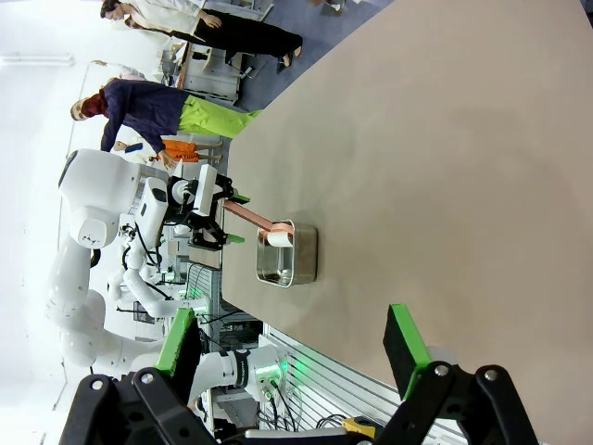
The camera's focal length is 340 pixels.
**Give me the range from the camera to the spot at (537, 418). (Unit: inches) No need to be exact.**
9 inches.

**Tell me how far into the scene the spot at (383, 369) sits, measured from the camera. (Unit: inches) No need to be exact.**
17 inches.

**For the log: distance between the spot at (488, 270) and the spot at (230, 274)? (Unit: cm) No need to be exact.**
91 centimetres.

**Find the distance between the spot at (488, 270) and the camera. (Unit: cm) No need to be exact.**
31 centimetres.

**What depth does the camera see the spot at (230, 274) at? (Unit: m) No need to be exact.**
1.11 metres.

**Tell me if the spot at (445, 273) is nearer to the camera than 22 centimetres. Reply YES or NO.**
NO.

